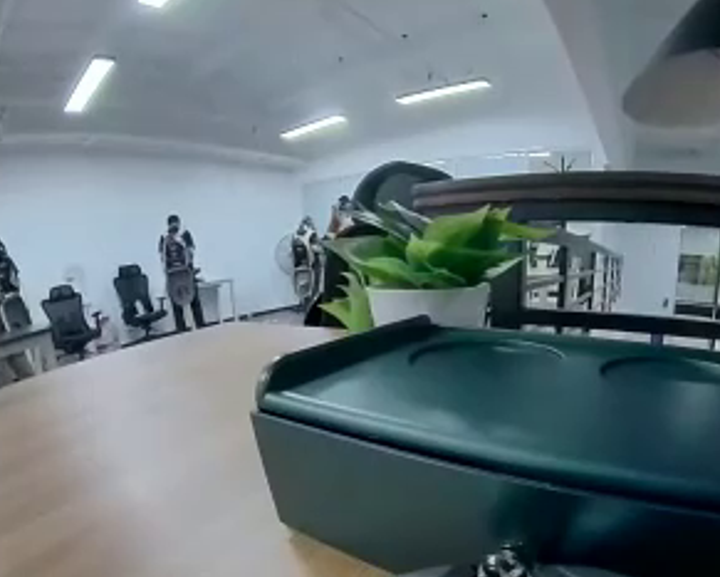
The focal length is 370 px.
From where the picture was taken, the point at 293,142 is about 637.9 centimetres away.
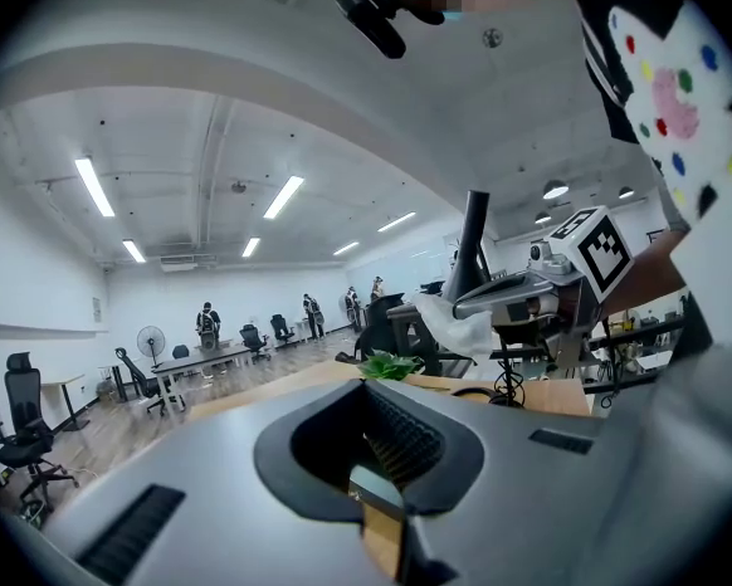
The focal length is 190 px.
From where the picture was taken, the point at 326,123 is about 87.2 centimetres away.
